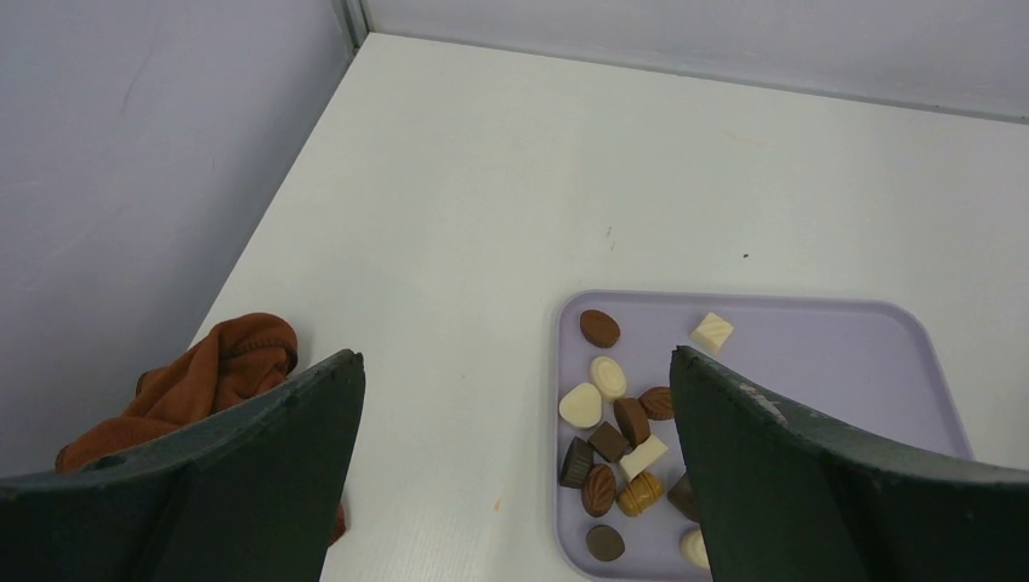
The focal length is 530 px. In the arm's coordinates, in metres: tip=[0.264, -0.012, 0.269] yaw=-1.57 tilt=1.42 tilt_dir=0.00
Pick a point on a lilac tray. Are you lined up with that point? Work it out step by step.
Lilac tray: at (841, 354)
Where the gripper would land if lowered straight down: (522, 504)
Error right in the image: about 0.265 m
Error up in the image: about 0.113 m
Image right, in the arm's axes = (cos(yaw), sin(yaw)) = (cos(-1.57), sin(-1.57)) = (0.001, -1.000)
Image up, in the arm's axes = (-sin(yaw), cos(yaw)) = (1.000, 0.001)
Move = error right * image right + error up * image up = 0.265 * (0.001, -1.000) + 0.113 * (1.000, 0.001) = (0.113, -0.265) m
Goal = tip + move = (0.264, -0.012) + (0.113, -0.265) = (0.377, -0.277) m
Length of the move = sqrt(0.113^2 + (-0.265)^2) = 0.288 m
Lined up (within 0.02 m)? 0.288 >= 0.02, so no
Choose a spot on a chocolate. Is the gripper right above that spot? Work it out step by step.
Chocolate: at (598, 490)
Where the gripper would land if lowered straight down: (522, 504)
Error right in the image: about 0.053 m
Error up in the image: about 0.007 m
Image right, in the arm's axes = (cos(yaw), sin(yaw)) = (cos(-1.57), sin(-1.57)) = (0.001, -1.000)
Image up, in the arm's axes = (-sin(yaw), cos(yaw)) = (1.000, 0.001)
Move = error right * image right + error up * image up = 0.053 * (0.001, -1.000) + 0.007 * (1.000, 0.001) = (0.007, -0.053) m
Goal = tip + move = (0.264, -0.012) + (0.007, -0.053) = (0.271, -0.065) m
Length of the move = sqrt(0.007^2 + (-0.053)^2) = 0.053 m
Lined up (within 0.02 m)? 0.053 >= 0.02, so no
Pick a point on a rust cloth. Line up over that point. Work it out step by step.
Rust cloth: at (240, 360)
Where the gripper would land if lowered straight down: (522, 504)
Error right in the image: about -0.200 m
Error up in the image: about 0.090 m
Image right, in the arm's axes = (cos(yaw), sin(yaw)) = (cos(-1.57), sin(-1.57)) = (0.001, -1.000)
Image up, in the arm's axes = (-sin(yaw), cos(yaw)) = (1.000, 0.001)
Move = error right * image right + error up * image up = -0.200 * (0.001, -1.000) + 0.090 * (1.000, 0.001) = (0.090, 0.200) m
Goal = tip + move = (0.264, -0.012) + (0.090, 0.200) = (0.354, 0.188) m
Length of the move = sqrt(0.090^2 + 0.200^2) = 0.219 m
Lined up already (within 0.02 m)? 0.219 >= 0.02, so no
